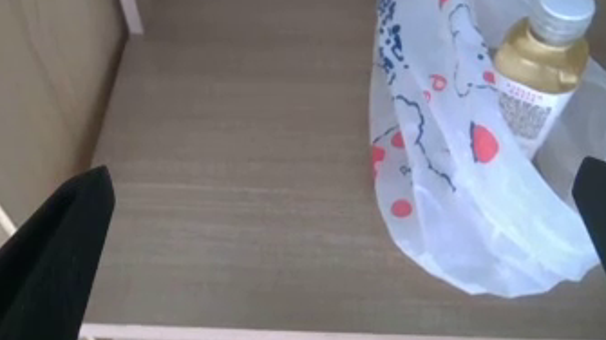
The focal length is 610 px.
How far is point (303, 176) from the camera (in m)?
0.546
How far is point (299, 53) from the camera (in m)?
0.636
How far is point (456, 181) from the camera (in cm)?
45.3
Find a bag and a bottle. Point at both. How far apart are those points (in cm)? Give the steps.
Bag: pixel (485, 225), depth ≈ 44.7 cm
Bottle: pixel (545, 53), depth ≈ 42.3 cm
Offset in the image plane ≈ 12.6 cm
Depth offset = 44.7 − 42.3 = 2.4 cm
Straight-line distance = √(offset in the image plane² + depth offset²) = √(12.6² + 2.4²) = 12.8 cm
